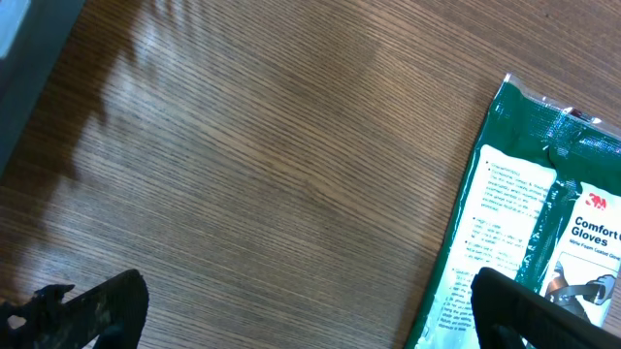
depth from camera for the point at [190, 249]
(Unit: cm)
Looks like 18.3 cm.
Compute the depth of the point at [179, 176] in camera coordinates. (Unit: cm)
Roughly 17.9 cm from the viewpoint.
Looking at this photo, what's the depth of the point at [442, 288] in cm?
Its depth is about 19.9 cm.
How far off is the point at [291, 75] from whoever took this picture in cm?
It's about 18.4 cm away.
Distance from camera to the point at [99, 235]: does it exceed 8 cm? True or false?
true
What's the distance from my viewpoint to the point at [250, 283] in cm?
18.9 cm.
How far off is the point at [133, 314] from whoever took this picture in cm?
That's 8.6 cm.
